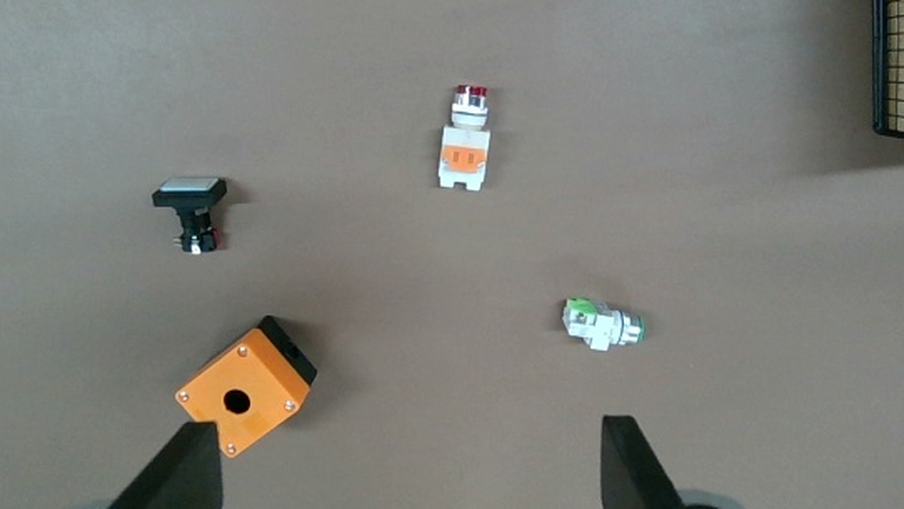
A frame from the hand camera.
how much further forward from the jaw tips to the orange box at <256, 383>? 339 millimetres
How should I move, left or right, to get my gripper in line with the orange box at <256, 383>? left
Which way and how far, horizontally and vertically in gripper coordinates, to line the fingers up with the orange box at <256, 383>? 149 millimetres left and 122 millimetres down
